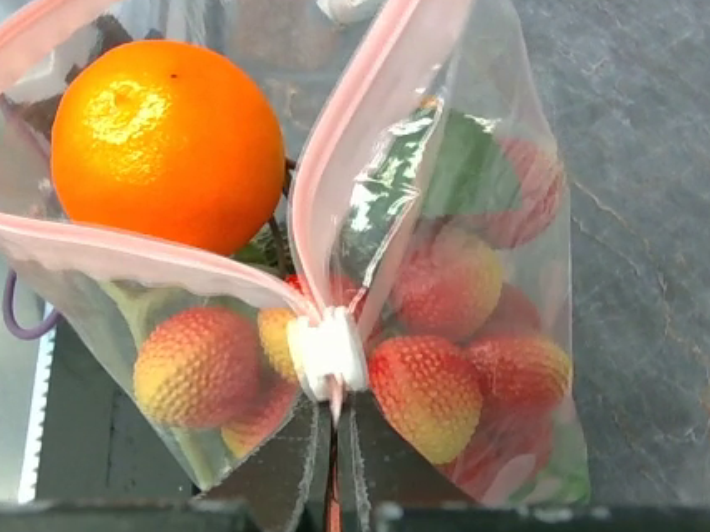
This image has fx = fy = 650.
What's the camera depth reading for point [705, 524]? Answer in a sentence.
The camera is 0.034 m from point [705, 524].
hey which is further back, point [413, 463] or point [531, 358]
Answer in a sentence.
I think point [531, 358].
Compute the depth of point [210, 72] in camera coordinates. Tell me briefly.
Around 0.203 m.
